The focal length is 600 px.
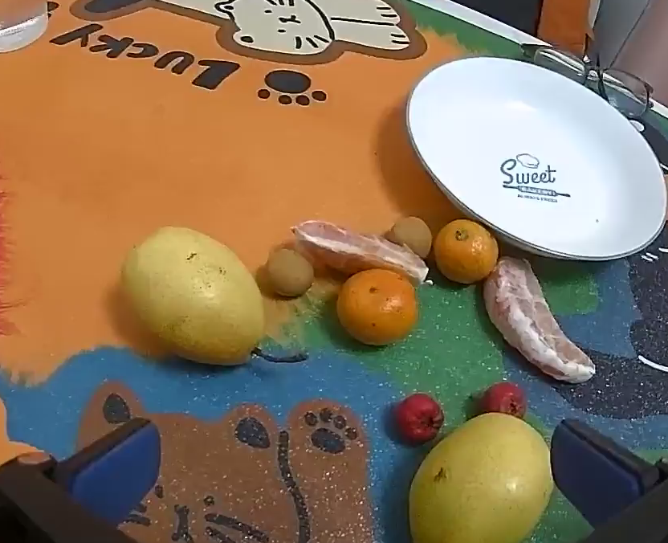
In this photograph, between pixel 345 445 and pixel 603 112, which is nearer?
pixel 345 445

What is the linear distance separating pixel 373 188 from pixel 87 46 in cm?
29.0

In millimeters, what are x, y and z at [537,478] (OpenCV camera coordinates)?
(90, 92, 245)

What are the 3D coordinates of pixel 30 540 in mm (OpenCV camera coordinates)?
(-46, 40, 76)

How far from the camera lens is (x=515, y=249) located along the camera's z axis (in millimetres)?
392

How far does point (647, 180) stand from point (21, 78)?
0.52 metres

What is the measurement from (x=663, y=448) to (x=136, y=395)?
0.31 metres

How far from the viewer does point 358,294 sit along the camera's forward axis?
31.5 centimetres

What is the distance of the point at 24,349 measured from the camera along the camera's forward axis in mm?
305

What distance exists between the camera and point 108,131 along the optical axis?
411 millimetres

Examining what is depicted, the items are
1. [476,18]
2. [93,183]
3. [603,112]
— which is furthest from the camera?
[476,18]

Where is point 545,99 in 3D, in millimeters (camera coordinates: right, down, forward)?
(175, -144, 461)

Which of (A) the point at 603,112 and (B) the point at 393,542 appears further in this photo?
(A) the point at 603,112

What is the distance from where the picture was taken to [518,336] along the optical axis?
33.1 centimetres

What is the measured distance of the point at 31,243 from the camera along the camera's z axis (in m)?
0.35

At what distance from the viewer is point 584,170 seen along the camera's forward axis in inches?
17.40

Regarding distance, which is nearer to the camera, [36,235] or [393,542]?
[393,542]

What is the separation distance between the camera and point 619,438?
12.56 inches

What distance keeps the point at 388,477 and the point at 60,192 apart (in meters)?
0.28

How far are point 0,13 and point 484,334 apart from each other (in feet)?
1.54

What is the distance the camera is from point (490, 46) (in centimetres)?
54.7

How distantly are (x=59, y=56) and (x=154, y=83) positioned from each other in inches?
4.08

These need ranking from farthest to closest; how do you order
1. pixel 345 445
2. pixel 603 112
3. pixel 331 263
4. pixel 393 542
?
pixel 603 112 → pixel 331 263 → pixel 345 445 → pixel 393 542
